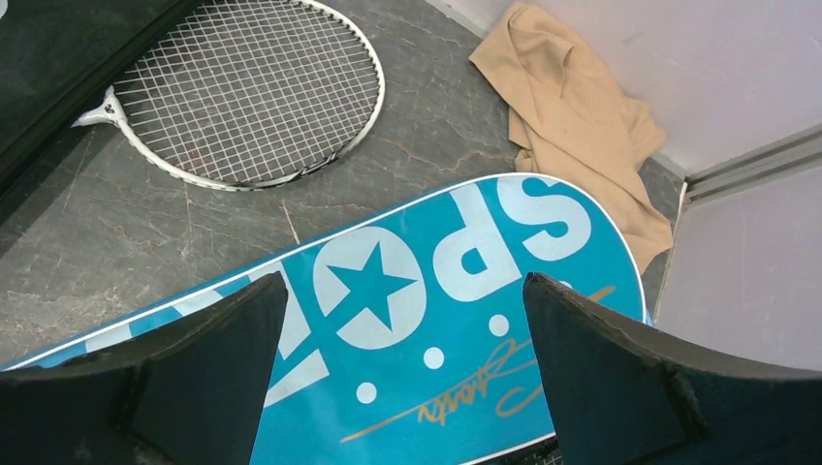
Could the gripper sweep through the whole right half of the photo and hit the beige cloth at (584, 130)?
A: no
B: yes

B

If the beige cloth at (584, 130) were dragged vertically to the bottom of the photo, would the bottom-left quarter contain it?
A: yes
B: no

B

